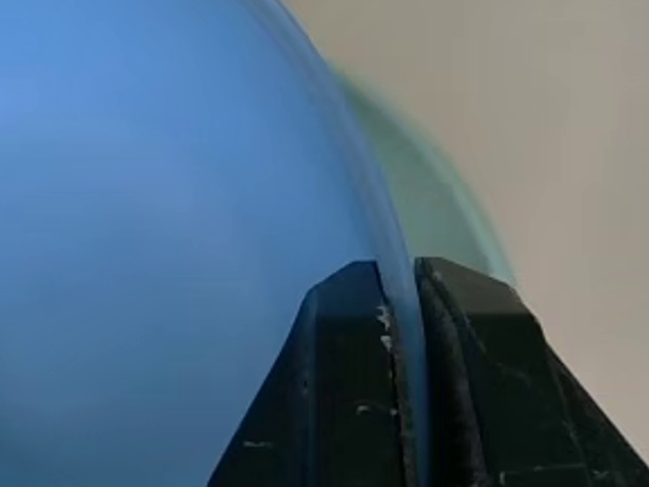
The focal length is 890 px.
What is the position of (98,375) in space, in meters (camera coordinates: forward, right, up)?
(0.135, -0.034, -0.020)

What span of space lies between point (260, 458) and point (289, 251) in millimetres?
55

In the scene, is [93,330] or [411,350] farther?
[93,330]

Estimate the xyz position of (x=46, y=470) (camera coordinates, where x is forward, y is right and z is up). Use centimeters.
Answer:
(13.7, -4.3, -3.5)

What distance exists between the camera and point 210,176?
12.5cm

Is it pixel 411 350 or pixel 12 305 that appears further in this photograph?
pixel 12 305

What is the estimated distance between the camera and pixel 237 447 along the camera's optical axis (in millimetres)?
69

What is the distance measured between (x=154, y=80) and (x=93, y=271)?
0.103 ft

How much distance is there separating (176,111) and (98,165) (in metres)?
0.017

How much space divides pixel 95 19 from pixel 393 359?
71 mm

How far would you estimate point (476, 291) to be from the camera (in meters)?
0.084

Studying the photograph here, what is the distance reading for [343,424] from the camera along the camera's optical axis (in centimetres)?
6.9

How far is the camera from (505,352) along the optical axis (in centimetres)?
7.6

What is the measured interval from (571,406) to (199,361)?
0.229 ft

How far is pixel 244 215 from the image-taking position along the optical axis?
12.4cm

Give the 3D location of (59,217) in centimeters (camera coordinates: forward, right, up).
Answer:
(13.5, -4.0, 0.4)

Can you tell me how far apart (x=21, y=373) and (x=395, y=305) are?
0.247ft

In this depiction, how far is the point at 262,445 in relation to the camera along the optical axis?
6.9 centimetres

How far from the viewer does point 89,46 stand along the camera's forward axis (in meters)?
0.124

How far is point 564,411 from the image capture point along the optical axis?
71 millimetres
